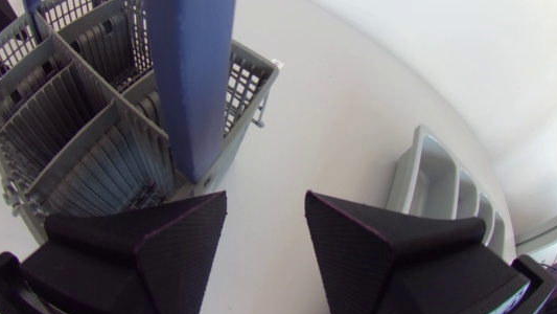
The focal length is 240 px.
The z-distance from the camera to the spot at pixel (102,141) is 10.3 centimeters.
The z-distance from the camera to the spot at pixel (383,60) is 42.8 centimeters.
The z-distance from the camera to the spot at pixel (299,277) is 19.9 centimeters.
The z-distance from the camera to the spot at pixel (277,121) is 26.7 centimeters.
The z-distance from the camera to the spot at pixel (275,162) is 24.3 centimeters.
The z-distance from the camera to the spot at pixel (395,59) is 45.6 centimeters.
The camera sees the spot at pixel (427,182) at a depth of 29.6 centimeters.
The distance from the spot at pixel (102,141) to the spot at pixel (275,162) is 16.8 centimeters.
